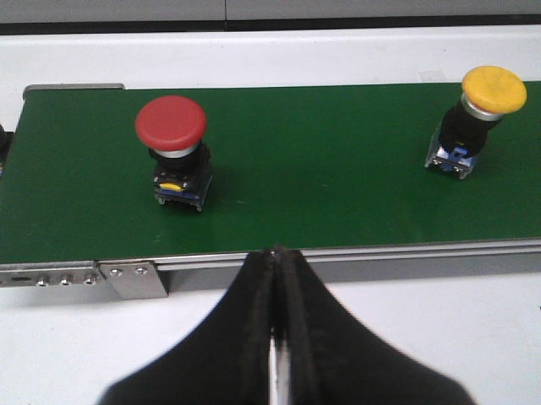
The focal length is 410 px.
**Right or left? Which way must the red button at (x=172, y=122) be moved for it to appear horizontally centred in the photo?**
right

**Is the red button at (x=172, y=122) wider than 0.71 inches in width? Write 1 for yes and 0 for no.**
1

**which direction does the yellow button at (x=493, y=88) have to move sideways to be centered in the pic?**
left

